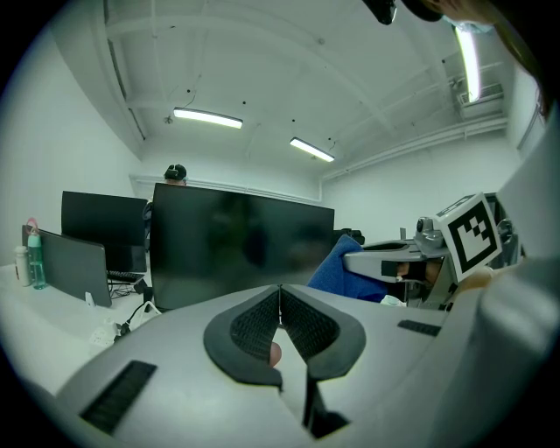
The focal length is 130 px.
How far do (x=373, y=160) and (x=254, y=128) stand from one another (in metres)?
2.855

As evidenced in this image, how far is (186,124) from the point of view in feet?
7.221

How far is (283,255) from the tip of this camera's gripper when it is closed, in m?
0.313

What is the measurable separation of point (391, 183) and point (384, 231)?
1.097 meters

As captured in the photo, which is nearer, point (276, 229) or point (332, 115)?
point (276, 229)

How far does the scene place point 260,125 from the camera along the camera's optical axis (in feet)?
7.764

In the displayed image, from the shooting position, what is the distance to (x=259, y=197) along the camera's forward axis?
384mm

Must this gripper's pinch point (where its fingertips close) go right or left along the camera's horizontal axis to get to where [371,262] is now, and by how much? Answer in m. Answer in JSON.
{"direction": "right", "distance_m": 0.100}

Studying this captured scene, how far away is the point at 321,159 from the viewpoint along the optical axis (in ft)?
11.910

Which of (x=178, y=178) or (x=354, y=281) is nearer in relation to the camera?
(x=354, y=281)

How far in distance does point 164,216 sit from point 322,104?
300.4cm

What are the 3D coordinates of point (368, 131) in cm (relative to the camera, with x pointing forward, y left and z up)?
(232.7, -205.5, 207.0)

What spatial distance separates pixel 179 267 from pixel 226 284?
0.135 m

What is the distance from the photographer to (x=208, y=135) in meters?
2.619

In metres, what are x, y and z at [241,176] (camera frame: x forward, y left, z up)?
(3.221, 0.948, 1.173)

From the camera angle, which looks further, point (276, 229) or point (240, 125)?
point (240, 125)

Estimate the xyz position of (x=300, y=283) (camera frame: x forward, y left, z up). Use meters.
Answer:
(0.447, -0.078, -0.221)

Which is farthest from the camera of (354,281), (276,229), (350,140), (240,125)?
(350,140)

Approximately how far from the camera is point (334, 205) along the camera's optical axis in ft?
12.313

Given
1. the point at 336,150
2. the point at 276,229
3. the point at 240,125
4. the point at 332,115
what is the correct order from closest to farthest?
the point at 276,229 → the point at 240,125 → the point at 332,115 → the point at 336,150

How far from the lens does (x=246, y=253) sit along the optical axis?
1.201 feet

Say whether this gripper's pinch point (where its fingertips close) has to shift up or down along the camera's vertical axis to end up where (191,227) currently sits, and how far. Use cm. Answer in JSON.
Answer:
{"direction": "up", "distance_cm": 3.8}

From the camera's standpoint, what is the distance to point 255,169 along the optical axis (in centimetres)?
335.7

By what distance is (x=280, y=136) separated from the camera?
288.3 cm

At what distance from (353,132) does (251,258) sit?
3508 mm

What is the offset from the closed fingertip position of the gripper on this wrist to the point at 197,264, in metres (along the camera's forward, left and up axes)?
(0.198, 0.223, -0.060)

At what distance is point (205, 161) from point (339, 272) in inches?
142.50
